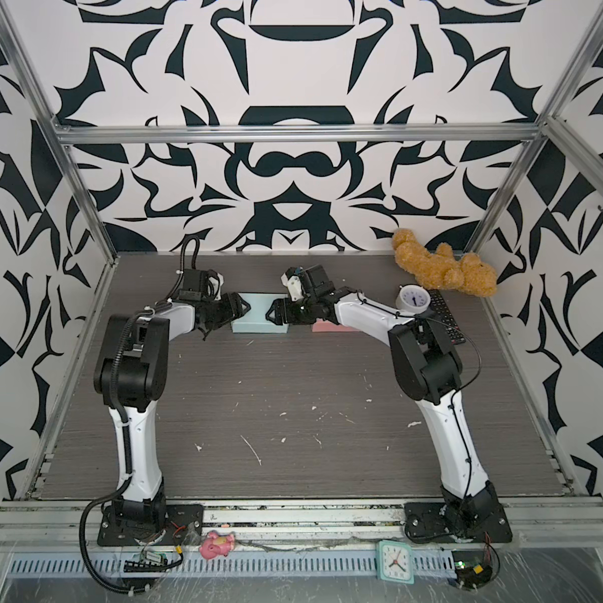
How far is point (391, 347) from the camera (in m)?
0.63
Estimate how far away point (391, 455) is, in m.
0.85
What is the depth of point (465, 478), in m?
0.65
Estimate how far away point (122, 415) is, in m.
0.58
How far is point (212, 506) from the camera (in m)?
0.78
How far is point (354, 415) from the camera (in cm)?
90.6
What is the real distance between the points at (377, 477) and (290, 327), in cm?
41.6
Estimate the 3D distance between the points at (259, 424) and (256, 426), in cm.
0.8
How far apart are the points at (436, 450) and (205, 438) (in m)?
0.49
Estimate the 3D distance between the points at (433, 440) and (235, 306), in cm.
52.9
